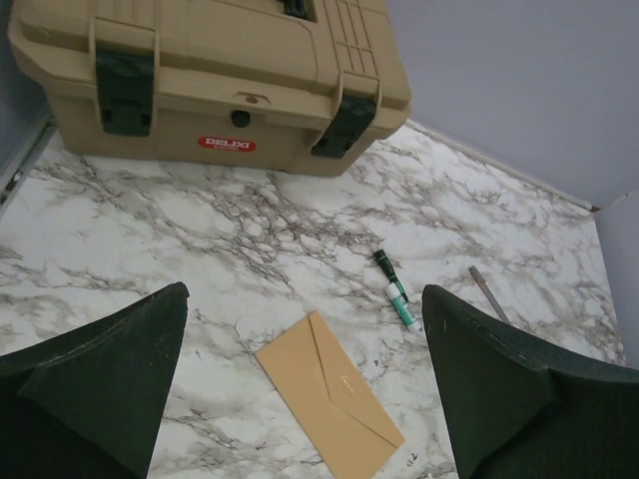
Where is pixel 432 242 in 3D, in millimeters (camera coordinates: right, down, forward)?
(202, -3, 718)

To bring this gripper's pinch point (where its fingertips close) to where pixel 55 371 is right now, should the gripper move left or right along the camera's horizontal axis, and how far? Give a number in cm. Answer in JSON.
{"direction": "left", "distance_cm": 4.5}

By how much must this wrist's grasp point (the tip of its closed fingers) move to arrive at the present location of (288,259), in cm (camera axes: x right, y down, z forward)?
(-4.5, 0.4, 43.7)

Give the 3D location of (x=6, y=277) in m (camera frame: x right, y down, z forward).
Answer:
(-0.357, 0.038, 0.436)

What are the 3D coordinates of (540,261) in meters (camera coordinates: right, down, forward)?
(0.460, 0.037, 0.821)

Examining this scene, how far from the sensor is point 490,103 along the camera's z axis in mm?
780

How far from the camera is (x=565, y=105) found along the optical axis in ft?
2.50

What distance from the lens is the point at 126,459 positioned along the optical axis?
0.10 meters

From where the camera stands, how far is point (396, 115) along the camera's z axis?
524 millimetres

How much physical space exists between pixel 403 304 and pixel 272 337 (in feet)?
0.72

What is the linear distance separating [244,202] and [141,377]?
1.643 feet

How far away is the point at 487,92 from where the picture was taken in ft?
2.49

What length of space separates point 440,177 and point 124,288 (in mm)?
612

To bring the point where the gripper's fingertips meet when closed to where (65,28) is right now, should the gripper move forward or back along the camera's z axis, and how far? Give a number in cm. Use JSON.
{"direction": "forward", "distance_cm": 19.9}

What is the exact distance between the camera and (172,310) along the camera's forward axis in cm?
13.2

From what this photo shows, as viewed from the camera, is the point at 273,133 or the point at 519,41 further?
the point at 519,41

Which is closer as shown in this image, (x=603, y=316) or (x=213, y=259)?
(x=213, y=259)

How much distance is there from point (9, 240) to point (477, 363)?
539 millimetres

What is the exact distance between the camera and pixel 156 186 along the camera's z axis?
21.61 inches

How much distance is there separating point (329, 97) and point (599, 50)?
51.9 cm

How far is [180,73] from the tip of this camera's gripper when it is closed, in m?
0.36

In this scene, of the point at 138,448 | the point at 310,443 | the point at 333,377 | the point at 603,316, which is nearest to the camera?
the point at 138,448

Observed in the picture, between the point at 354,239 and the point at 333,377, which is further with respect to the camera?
the point at 354,239

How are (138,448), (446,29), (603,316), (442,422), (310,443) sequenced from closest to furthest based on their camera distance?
(138,448) < (310,443) < (442,422) < (446,29) < (603,316)

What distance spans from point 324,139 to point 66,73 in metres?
0.29

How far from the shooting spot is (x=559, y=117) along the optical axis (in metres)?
0.79

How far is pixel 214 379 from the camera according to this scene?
0.48 meters
